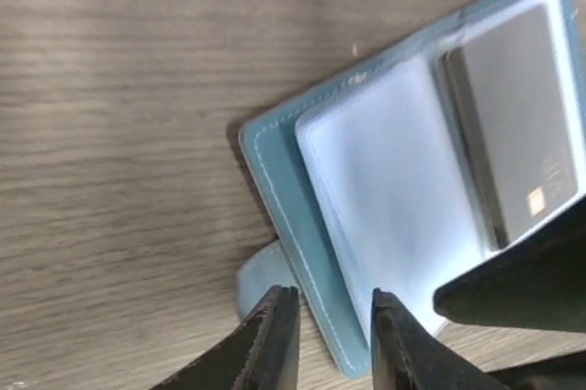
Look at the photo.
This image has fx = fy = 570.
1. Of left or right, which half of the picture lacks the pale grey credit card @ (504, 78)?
left
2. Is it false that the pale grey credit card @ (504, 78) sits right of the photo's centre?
no
